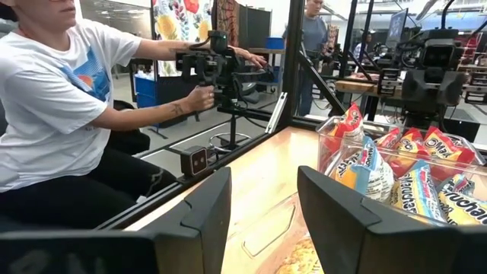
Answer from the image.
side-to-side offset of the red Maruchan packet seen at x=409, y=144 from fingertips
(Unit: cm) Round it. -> 28 cm to the right
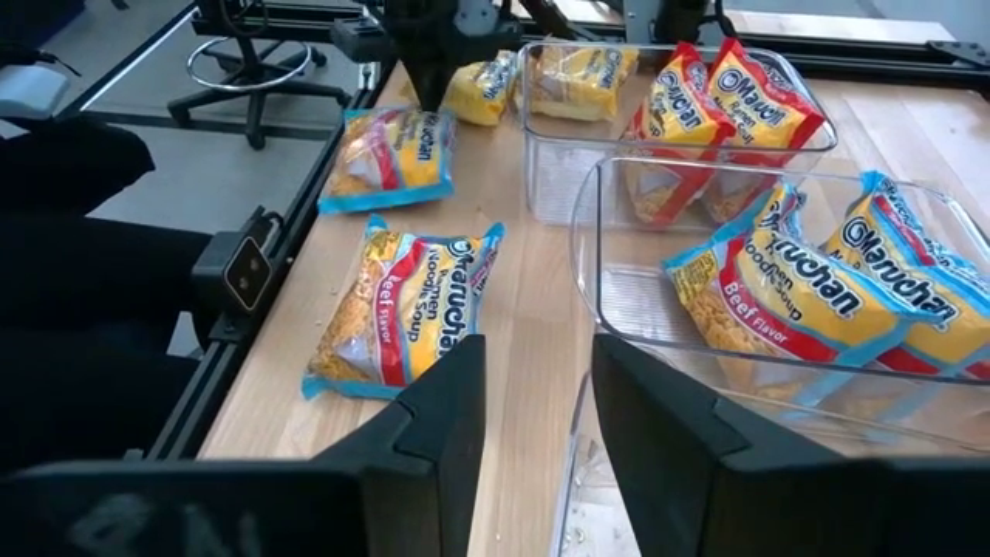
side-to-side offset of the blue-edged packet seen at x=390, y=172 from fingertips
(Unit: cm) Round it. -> 10 cm to the left
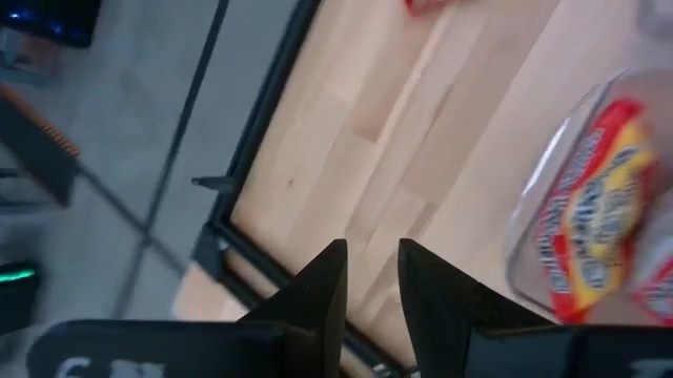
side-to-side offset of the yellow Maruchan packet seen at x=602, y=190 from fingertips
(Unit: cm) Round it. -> 15 cm to the right
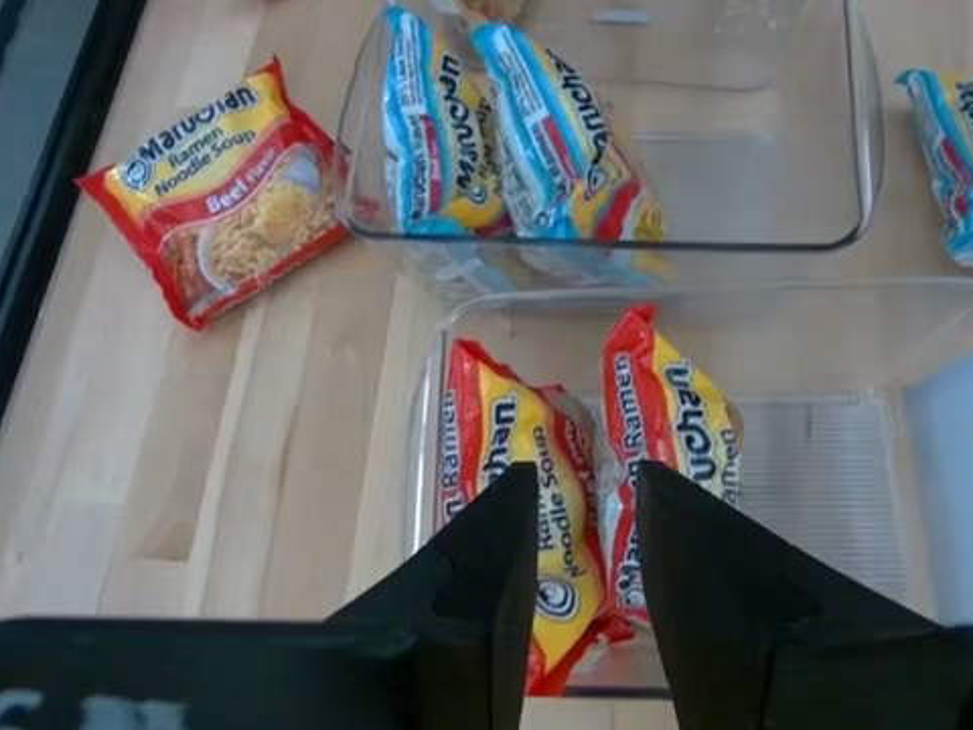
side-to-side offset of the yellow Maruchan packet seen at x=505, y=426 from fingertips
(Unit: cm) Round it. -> 2 cm to the left
